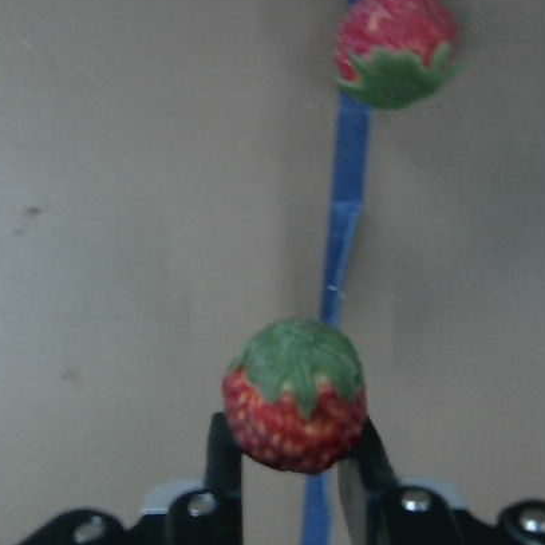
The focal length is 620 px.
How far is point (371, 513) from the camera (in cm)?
12.2
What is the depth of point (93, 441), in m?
0.197
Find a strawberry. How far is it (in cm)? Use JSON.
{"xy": [292, 387], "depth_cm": 13.5}
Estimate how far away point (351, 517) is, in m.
0.147
